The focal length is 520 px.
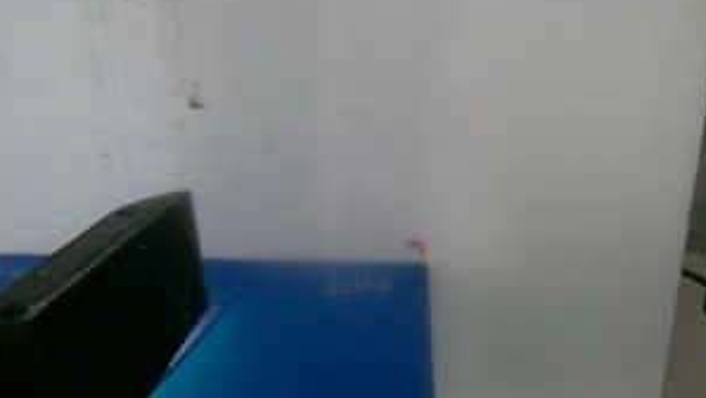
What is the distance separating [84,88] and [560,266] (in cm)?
26.5

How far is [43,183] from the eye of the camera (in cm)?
29.1

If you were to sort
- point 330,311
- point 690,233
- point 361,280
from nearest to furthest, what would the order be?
point 330,311, point 361,280, point 690,233

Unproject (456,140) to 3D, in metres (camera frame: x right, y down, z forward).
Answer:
(0.053, -0.030, 0.258)

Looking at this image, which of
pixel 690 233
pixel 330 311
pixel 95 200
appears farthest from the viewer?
pixel 690 233

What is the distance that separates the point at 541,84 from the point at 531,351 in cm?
15.2

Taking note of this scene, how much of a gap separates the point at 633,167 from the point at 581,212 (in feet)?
0.114

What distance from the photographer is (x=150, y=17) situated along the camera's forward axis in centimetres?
25.7

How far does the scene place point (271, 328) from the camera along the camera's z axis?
0.729 ft

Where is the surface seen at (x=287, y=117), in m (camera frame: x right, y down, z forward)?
(-0.032, -0.041, 0.264)

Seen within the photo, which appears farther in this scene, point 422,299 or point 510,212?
point 510,212

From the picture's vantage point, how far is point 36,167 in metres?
0.288

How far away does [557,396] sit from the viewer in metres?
0.296

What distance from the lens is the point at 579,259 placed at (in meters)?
0.269

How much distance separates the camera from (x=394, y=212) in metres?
0.273

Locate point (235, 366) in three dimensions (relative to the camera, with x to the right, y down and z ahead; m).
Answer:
(-0.043, 0.062, 0.198)

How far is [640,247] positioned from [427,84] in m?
0.145

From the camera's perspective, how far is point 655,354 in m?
0.281

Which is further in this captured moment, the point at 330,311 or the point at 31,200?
the point at 31,200

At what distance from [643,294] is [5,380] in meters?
0.291

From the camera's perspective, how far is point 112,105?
0.273 m

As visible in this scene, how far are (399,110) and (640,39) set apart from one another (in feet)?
0.398

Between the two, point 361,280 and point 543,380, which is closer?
point 361,280
